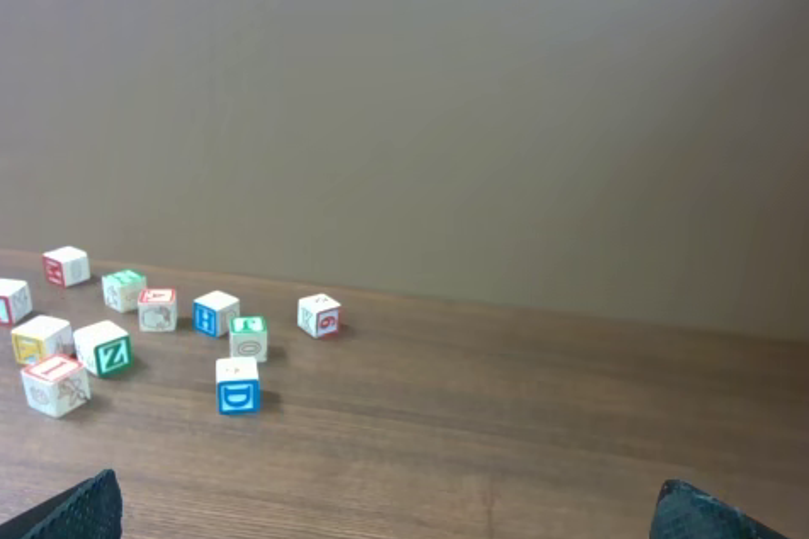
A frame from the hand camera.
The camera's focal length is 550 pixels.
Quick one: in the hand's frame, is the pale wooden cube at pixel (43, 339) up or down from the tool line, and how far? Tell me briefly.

You'd move 12.5 centimetres down.

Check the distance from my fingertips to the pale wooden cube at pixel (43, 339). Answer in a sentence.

Right now, the pale wooden cube at pixel (43, 339) is 41.2 centimetres from the gripper tips.

